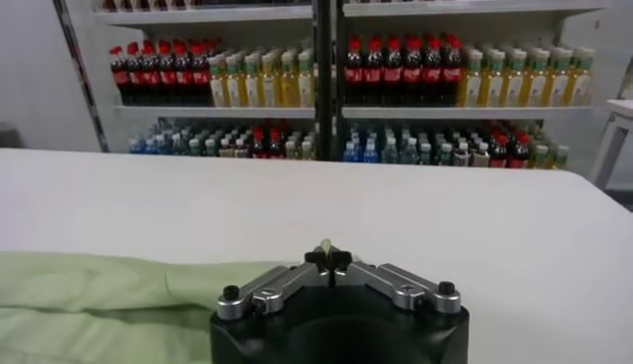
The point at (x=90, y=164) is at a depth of 0.63 m.
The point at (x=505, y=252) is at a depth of 0.37 m.
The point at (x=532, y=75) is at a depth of 1.14 m.
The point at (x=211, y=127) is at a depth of 1.62 m.
